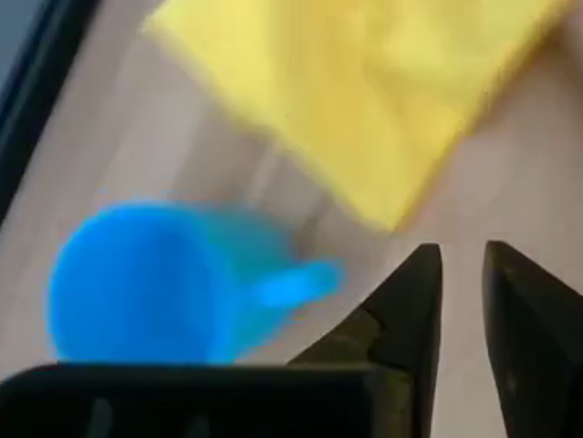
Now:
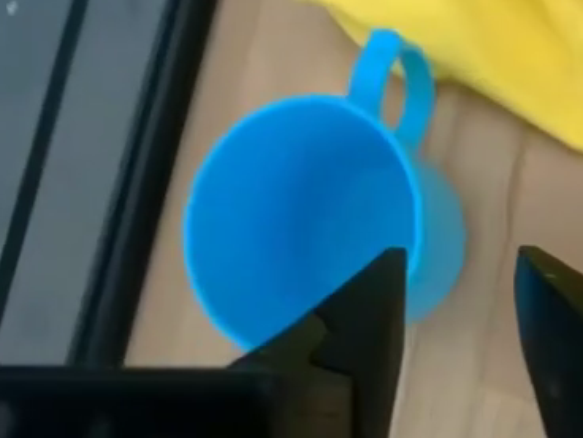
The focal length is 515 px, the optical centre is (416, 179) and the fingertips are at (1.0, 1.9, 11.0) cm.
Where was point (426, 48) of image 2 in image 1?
[261, 107]
